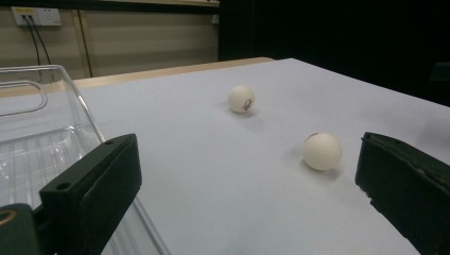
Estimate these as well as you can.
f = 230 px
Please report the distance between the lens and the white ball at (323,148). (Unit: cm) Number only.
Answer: 22.9
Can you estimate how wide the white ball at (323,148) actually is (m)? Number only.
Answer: 0.038
